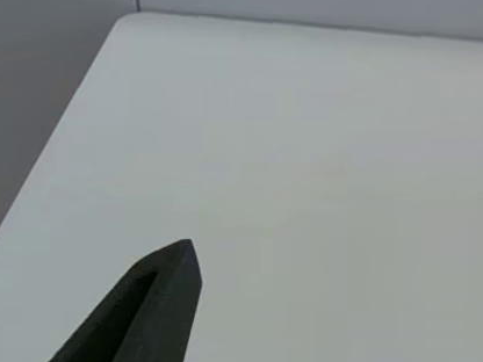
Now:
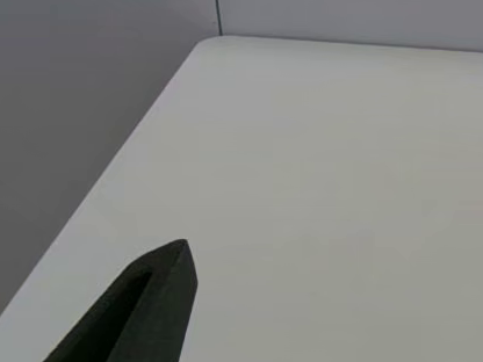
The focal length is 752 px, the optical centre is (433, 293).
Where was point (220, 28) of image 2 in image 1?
[137, 4]
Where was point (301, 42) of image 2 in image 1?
[219, 22]
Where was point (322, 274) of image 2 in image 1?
[247, 270]
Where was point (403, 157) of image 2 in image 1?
[319, 149]
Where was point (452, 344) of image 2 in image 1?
[363, 334]
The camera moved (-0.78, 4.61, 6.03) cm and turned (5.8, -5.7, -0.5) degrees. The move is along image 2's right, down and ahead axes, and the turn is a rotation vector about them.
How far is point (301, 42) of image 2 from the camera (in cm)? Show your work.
Match in image 1: (219, 22)
Lens distortion: small
Without the rotation = (219, 22) rotated by (-5.8, 5.7, 0.5) degrees = (305, 109)
Parallax in y = 109 − 42 = 67 px
Pixels from centre = 109 − 293 = -184 px
Depth = (focal length × move down − pixels from centre × move ahead) / parallax = (752 × 4.61 − (-184) × 6.03) / 67 = (3466.72 − (-1109.52)) / 67 = 4576.24 / 67 = 68.3 cm
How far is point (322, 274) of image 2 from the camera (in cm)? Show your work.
Match in image 1: (247, 270)
Lens distortion: small
Without the rotation = (247, 270) rotated by (-5.8, 5.7, 0.5) degrees = (324, 345)
Parallax in y = 345 − 274 = 71 px
Pixels from centre = 345 − 293 = 52 px
Depth = (focal length × move down − pixels from centre × move ahead) / parallax = (752 × 4.61 − 52 × 6.03) / 71 = (3466.72 − 313.56) / 71 = 3153.16 / 71 = 44.4 cm
